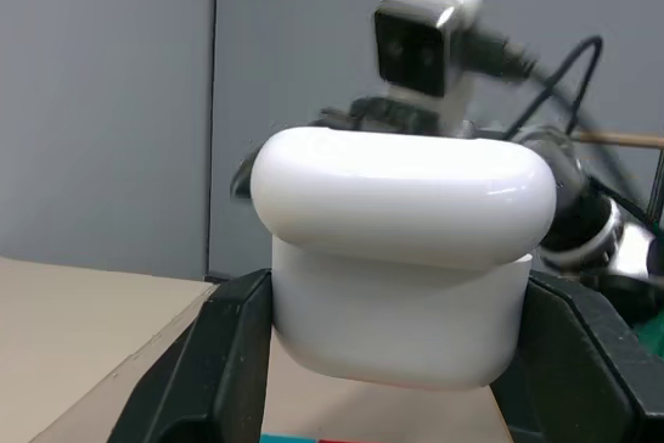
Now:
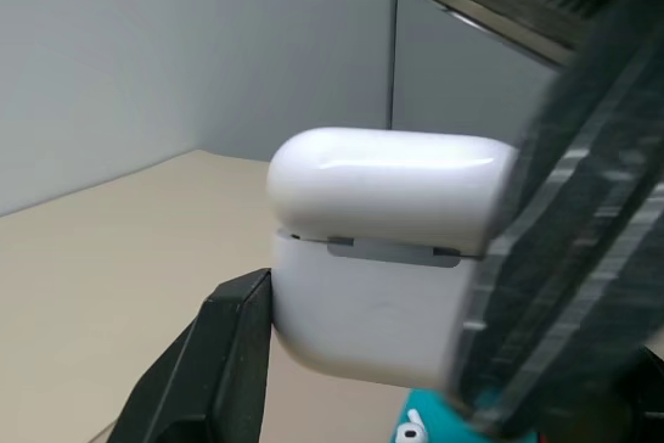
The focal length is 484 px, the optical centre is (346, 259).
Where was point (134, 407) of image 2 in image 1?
on the gripper
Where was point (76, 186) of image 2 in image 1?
out of view
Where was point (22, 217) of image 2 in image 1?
out of view
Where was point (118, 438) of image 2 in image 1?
on the gripper
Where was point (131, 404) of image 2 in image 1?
on the gripper
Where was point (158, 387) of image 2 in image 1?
on the gripper
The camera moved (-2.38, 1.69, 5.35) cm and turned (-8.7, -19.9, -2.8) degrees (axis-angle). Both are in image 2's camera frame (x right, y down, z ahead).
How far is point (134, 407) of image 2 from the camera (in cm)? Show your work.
Same point in image 1: it moves with the camera, so can't triangulate
Depth ~ 6.2 cm
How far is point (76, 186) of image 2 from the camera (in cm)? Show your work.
Same point in image 1: out of view, so can't triangulate
Depth ~ 64.8 cm
